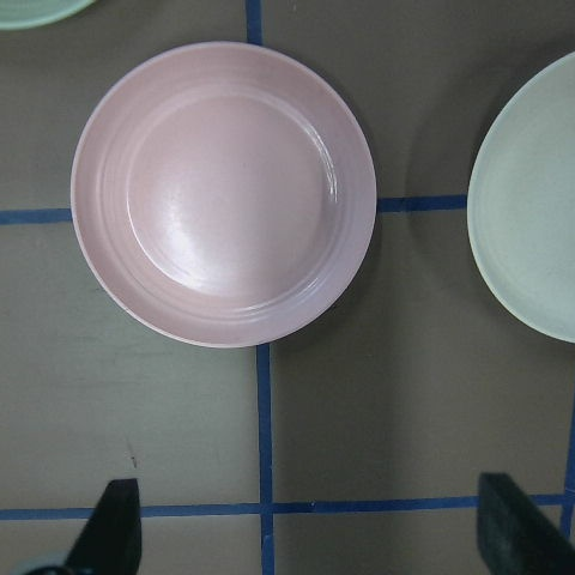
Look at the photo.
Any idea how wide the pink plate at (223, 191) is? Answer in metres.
About 0.202 metres.

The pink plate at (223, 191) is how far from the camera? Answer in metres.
About 0.387 metres.

